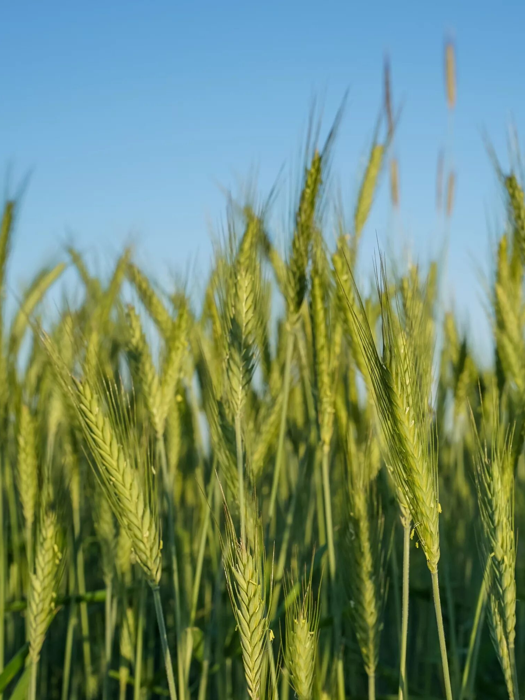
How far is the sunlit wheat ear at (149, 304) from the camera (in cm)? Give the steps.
Edges: (127, 263), (168, 335)
True size ≈ 5.6 cm
Size in the image = sqrt((168 - 127)^2 + (335 - 263)^2) = 83 px
Focal length ≈ 1500 px
Depth = focal length * true size / size in the image = 1500 * 5.6 / 83 = 101.2 cm
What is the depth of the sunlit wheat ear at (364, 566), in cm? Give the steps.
Edges: (370, 443), (369, 697)
True size ≈ 13.5 cm
Size in the image = sqrt((370 - 369)^2 + (697 - 443)^2) = 254 px
Depth = focal length * true size / size in the image = 1500 * 13.5 / 254 = 79.7 cm
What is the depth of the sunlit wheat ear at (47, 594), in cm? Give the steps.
Edges: (55, 513), (36, 661)
True size ≈ 7.8 cm
Size in the image = sqrt((55 - 36)^2 + (661 - 513)^2) = 149 px
Depth = focal length * true size / size in the image = 1500 * 7.8 / 149 = 78.5 cm
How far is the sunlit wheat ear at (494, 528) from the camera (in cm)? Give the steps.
Edges: (496, 394), (504, 678)
True size ≈ 13.7 cm
Size in the image = sqrt((504 - 496)^2 + (678 - 394)^2) = 284 px
Depth = focal length * true size / size in the image = 1500 * 13.7 / 284 = 72.4 cm
